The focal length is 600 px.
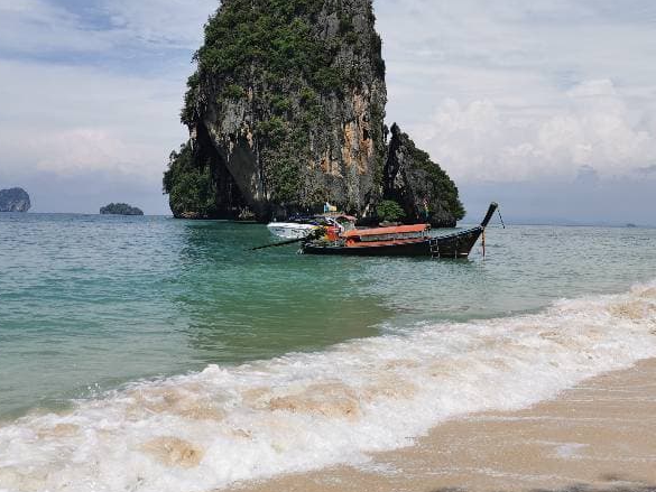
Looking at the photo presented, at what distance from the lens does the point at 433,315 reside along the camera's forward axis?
12.4 meters

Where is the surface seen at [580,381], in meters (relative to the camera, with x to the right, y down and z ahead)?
(2.81, 1.50, 6.94)

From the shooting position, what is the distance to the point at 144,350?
28.3 ft

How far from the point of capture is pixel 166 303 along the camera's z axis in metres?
13.3

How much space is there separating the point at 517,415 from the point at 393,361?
2133 mm

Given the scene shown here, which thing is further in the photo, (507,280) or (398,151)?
(398,151)

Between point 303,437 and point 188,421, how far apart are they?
0.95 metres

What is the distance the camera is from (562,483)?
3922 millimetres

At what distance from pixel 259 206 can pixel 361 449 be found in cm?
5736

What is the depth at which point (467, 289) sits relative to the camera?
57.1 ft

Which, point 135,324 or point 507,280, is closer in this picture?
point 135,324

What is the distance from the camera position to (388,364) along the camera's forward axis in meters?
7.28

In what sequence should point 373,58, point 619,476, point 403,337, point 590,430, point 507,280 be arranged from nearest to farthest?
point 619,476 → point 590,430 → point 403,337 → point 507,280 → point 373,58

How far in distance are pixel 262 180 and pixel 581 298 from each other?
46040 mm

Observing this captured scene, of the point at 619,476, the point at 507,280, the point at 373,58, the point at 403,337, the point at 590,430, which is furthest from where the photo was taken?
the point at 373,58

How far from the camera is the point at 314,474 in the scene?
4169mm

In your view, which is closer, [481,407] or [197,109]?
[481,407]

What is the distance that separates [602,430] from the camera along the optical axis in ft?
16.5

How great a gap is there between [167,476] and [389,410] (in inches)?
86.7

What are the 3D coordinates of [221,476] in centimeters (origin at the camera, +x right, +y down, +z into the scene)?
(-73, 156, 409)

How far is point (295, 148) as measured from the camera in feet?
187

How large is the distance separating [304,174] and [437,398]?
5165cm

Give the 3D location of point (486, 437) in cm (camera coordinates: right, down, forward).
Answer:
(125, 152, 493)
